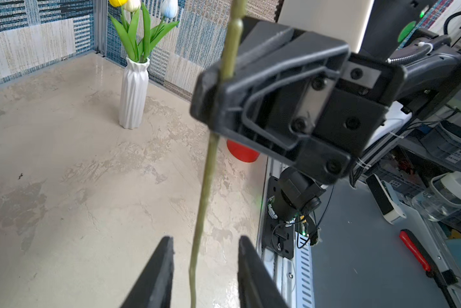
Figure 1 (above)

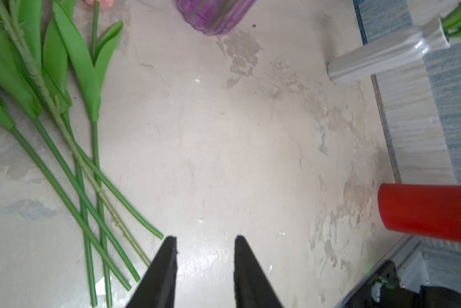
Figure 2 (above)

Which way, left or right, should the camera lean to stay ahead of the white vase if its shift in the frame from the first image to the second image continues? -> right
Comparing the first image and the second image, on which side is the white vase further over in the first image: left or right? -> left
